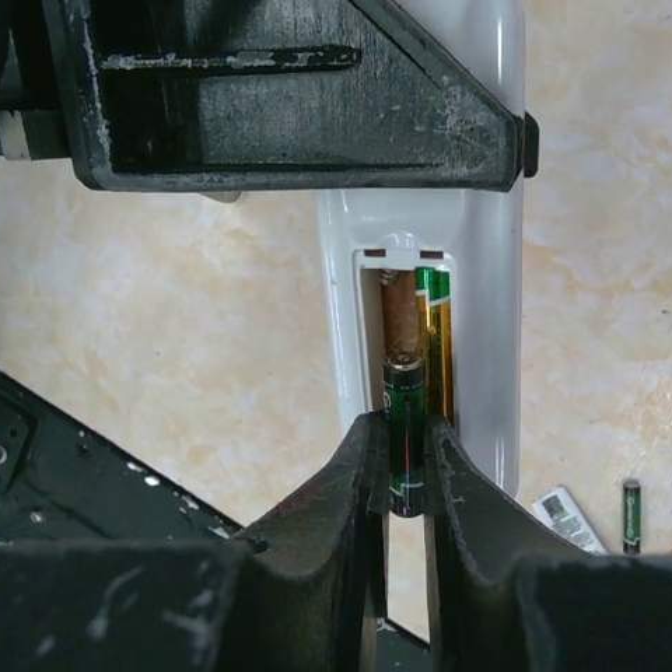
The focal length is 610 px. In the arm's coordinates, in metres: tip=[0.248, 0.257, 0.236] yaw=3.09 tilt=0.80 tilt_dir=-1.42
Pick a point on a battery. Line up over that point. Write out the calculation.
Battery: pixel (402, 364)
Spot straight below the gripper: (405, 423)
Offset right in the image ~ 0.001 m
Offset up in the image ~ 0.016 m
Image right, in the arm's axes = (cos(yaw), sin(yaw)) = (cos(3.09), sin(3.09)) = (-0.999, 0.052)
Image up, in the arm's axes = (-sin(yaw), cos(yaw)) = (-0.052, -0.999)
Move = offset right * image right + offset up * image up = 0.001 * (-0.999, 0.052) + 0.016 * (-0.052, -0.999) = (-0.002, -0.016) m
Target = tip + move = (0.248, 0.257) + (-0.002, -0.016) = (0.246, 0.241) m
Length of the move = sqrt((-0.002)**2 + (-0.016)**2) = 0.016 m
Lined up to begin with (within 0.02 m)? 0.016 < 0.02, so yes
